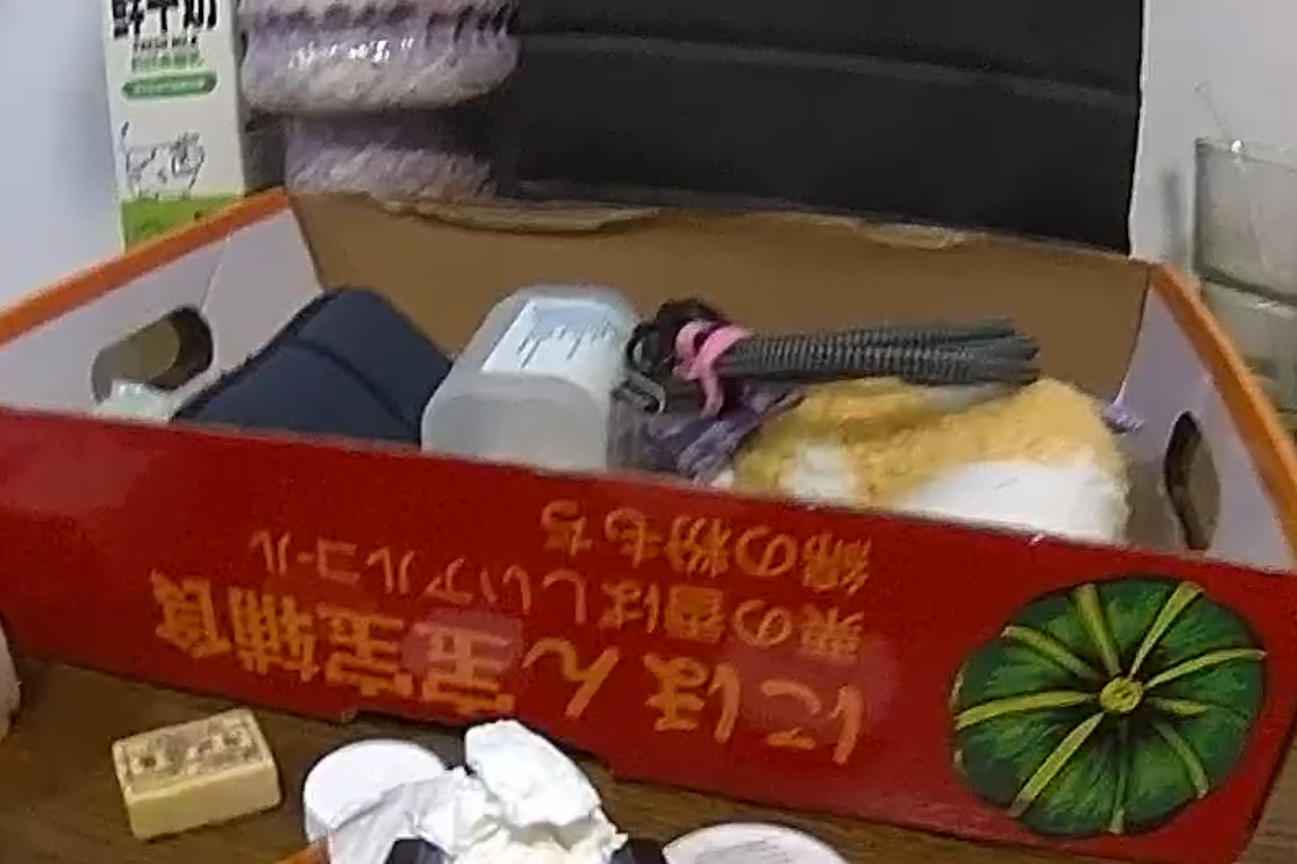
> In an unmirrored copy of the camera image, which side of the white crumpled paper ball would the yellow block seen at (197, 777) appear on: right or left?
Left
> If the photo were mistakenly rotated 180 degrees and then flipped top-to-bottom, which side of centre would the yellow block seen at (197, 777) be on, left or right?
Right
